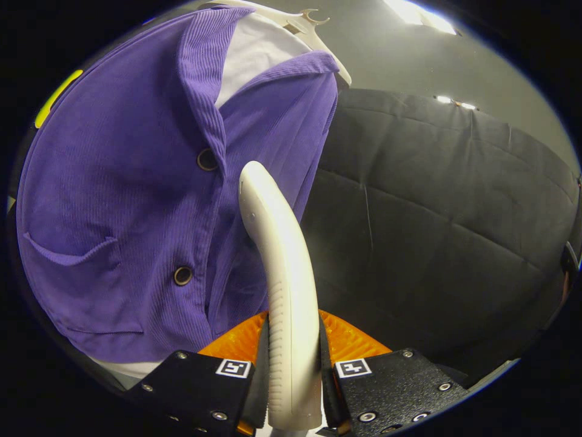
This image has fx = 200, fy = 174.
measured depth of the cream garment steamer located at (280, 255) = 5 inches
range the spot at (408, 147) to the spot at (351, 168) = 9 inches
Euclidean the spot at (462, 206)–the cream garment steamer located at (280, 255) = 22 inches
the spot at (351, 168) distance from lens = 25 inches
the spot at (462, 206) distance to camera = 16 inches
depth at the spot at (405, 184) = 20 inches
